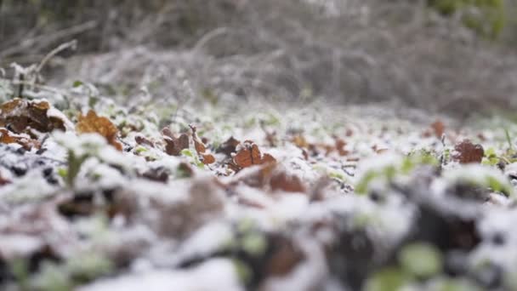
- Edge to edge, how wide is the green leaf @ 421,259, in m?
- My estimate is 0.026 m.
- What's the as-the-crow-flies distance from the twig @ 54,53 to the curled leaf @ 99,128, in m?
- I'd say 0.444 m.
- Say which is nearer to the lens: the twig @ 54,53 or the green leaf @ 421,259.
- The green leaf is closest.
